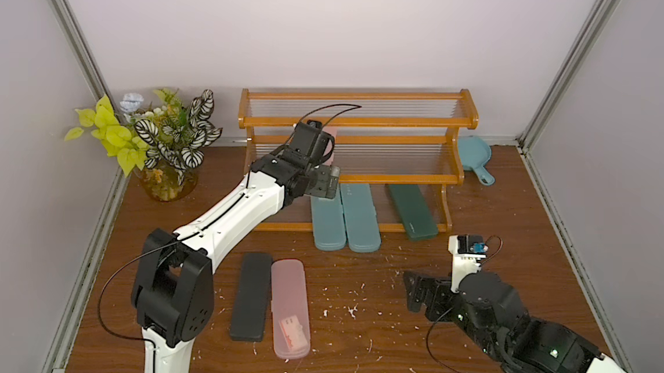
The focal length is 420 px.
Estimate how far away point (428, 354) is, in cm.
65.3
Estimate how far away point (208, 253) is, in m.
0.522
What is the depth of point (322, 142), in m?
0.732
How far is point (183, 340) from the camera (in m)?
0.543
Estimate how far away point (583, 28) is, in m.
0.979
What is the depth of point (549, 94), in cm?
111.5
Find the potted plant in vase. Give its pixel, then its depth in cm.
(159, 141), 87.9 cm
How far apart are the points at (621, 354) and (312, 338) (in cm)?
66.2
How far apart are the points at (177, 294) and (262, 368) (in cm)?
41.3
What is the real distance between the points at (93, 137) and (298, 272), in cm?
54.4
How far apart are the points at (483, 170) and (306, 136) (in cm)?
63.5
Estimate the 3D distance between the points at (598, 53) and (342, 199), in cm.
68.6
